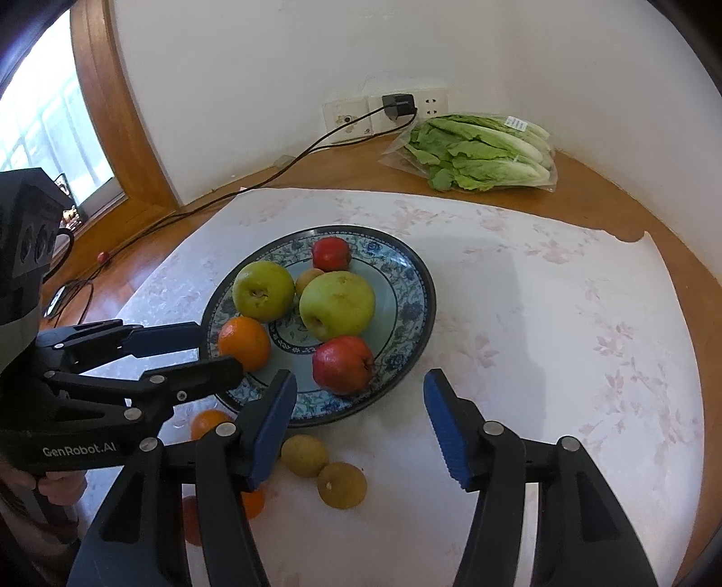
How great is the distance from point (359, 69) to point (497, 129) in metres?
0.304

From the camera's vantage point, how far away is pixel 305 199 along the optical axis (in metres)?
0.340

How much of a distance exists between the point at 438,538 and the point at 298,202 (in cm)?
36.4

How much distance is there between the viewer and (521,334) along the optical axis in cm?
16.4

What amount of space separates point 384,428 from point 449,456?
6.9 cm

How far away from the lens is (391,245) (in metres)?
0.217

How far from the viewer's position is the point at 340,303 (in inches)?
6.04

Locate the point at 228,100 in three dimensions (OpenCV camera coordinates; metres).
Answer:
(-0.241, -0.368, 0.357)

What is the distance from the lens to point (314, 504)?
12.0 centimetres

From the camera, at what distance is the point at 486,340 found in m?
0.168

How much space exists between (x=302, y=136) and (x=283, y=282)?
1.386ft

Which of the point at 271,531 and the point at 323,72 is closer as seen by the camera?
the point at 271,531

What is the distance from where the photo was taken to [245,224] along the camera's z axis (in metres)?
0.319

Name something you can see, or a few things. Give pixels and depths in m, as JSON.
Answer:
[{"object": "plate", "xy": [415, 307], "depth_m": 0.180}, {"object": "tablecloth", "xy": [563, 352], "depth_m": 0.148}, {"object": "bagged lettuce", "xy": [478, 153], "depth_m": 0.277}]

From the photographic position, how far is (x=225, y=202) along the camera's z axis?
39.3cm

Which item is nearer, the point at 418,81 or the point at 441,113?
the point at 418,81

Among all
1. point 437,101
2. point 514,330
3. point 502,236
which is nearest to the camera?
point 514,330

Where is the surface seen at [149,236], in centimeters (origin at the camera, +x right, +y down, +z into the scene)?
(-40.4, -13.1, 40.3)
